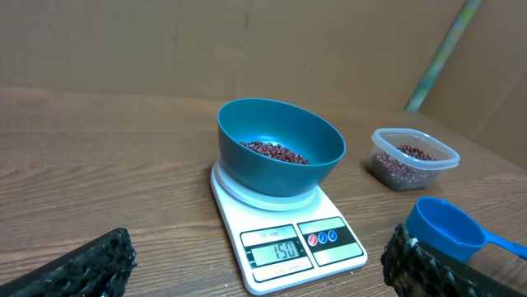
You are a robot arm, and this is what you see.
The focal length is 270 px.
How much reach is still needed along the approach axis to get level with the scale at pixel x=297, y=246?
5.8in
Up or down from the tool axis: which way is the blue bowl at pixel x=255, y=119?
down
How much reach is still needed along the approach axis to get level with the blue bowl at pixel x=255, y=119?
12.6in
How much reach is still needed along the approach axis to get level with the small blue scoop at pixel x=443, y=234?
7.1in
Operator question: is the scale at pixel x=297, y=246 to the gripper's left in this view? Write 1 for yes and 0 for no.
0
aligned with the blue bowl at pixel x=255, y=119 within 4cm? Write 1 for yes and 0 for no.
0
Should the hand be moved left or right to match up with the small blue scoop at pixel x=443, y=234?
right
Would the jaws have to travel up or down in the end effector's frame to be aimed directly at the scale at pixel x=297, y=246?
down
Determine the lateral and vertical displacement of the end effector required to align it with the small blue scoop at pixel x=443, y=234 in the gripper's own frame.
8.8in right and 6.6in down
